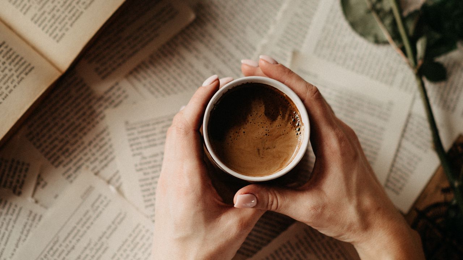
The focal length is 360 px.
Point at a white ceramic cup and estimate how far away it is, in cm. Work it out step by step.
Position in the image: (279, 88)
Opposite edges: (205, 113), (309, 138)
Apparent size = sqrt((309 - 205)**2 + (138 - 113)**2) = 107 px
Real size ~ 8.0 cm
Distance from the camera = focal length * real size / apparent size = 360 * 8.0 / 107 = 26.9 cm
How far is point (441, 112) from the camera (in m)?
0.414
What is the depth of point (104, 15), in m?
0.357
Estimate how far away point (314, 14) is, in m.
0.418
